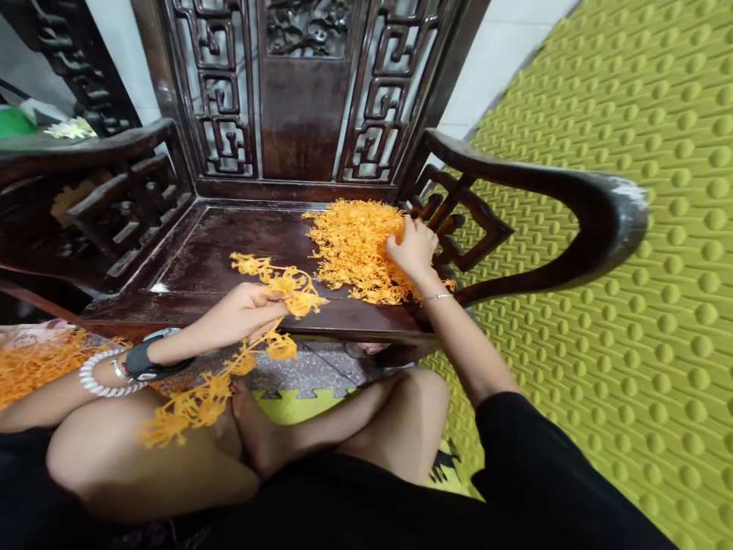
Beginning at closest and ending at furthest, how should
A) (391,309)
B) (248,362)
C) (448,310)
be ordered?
(248,362) → (448,310) → (391,309)

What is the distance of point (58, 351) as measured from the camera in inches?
15.48

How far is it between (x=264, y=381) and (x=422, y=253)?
53.4cm

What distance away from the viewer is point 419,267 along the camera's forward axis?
1.312 ft

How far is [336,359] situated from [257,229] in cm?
49.5

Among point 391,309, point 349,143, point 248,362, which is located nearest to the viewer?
point 248,362

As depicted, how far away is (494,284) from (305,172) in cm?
50.3

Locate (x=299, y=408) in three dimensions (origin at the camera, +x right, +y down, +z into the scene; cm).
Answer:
(-15.1, 40.6, 53.9)

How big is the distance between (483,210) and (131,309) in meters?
0.575

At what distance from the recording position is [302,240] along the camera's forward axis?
20.43 inches

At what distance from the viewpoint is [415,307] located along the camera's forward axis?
0.450 metres

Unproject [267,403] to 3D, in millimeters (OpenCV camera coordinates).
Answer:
(-222, 389, 515)

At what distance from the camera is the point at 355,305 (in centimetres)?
41.2

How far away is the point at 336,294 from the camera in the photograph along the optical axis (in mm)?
429

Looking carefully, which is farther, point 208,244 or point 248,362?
point 208,244

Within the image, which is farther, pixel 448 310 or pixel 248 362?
pixel 448 310

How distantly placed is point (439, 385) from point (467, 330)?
0.297 metres

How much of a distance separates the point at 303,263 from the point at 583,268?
36.1 cm

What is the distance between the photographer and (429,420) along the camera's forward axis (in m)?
0.510

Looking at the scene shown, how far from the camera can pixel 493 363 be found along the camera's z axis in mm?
336

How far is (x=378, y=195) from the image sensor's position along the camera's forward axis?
2.216 ft

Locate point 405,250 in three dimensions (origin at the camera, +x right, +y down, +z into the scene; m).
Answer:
(0.056, -0.053, 0.416)

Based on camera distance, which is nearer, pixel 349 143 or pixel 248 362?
pixel 248 362
